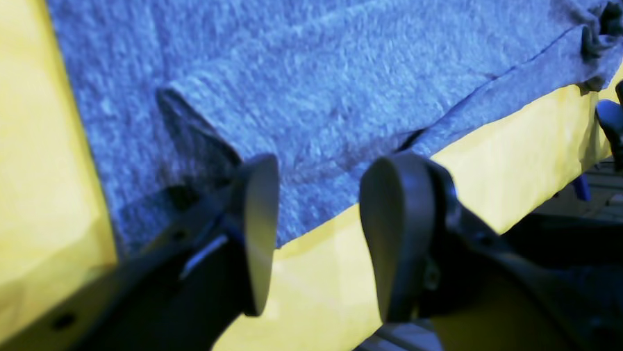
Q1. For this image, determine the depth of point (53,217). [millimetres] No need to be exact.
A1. 126 millimetres

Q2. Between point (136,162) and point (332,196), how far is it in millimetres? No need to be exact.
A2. 89 millimetres

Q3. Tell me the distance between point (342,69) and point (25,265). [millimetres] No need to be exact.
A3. 146 millimetres

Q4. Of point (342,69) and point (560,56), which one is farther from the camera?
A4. point (560,56)

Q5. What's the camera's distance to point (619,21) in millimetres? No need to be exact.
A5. 396 millimetres

